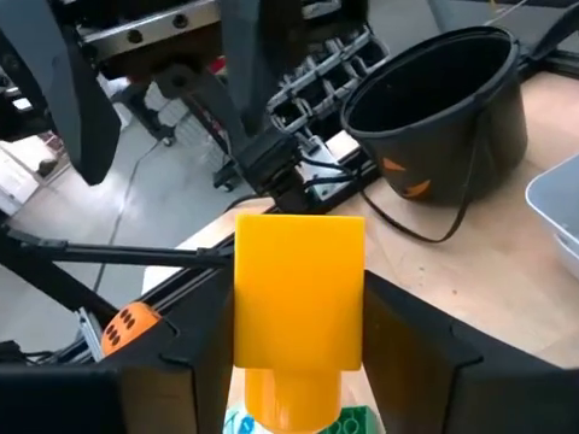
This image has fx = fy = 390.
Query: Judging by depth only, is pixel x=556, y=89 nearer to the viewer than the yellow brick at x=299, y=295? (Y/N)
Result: N
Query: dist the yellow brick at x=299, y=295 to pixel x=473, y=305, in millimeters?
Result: 325
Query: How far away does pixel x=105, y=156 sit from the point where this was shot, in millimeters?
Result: 127
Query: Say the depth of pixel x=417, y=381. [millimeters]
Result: 72
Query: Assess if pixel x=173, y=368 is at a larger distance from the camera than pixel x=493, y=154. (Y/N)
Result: N
